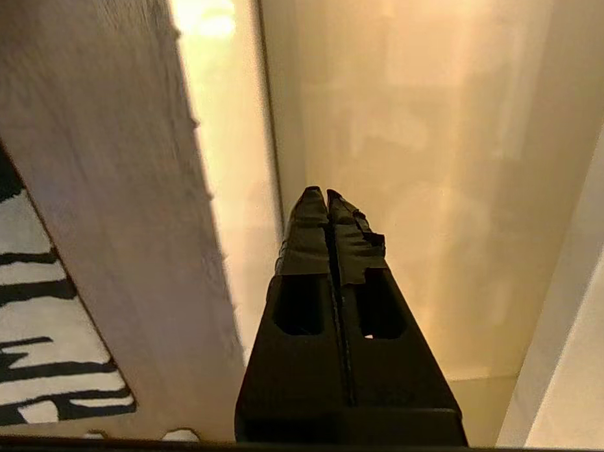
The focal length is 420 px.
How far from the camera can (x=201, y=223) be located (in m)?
0.621

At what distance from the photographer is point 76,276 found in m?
0.634

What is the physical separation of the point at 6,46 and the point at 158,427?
753mm

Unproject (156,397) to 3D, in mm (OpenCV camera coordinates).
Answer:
(-289, 343, 813)

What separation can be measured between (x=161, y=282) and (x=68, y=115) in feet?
0.943

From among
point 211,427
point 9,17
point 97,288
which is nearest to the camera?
point 9,17

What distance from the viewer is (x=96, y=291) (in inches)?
25.79

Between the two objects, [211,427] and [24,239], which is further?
[211,427]

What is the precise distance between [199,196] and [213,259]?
11.3cm

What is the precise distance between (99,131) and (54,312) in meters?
0.329

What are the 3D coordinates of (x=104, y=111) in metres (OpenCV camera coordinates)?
(-0.252, -0.146, 0.521)

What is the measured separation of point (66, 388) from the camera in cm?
76.4

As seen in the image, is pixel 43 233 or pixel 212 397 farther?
pixel 212 397

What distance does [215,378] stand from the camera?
0.812m

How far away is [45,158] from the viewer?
21.01 inches

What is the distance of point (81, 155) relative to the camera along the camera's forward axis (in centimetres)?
54.0

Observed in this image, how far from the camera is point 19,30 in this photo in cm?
45.9

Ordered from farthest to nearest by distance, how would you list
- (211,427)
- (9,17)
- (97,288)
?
1. (211,427)
2. (97,288)
3. (9,17)

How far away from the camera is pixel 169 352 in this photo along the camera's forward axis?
0.754 m

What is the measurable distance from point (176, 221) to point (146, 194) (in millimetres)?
59

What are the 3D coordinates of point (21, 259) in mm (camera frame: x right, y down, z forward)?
(-421, 51, 604)

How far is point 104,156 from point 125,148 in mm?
31
